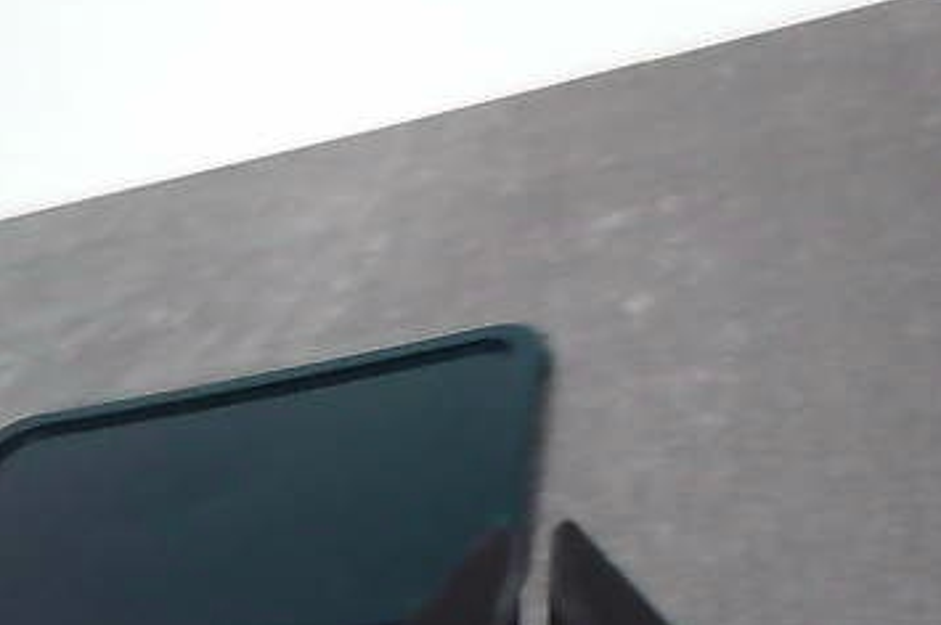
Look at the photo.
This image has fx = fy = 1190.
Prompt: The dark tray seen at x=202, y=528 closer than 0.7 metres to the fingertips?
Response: Yes.

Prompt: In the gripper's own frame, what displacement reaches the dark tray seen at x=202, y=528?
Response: Left: 0.122 metres, then down: 0.179 metres, then forward: 0.282 metres.

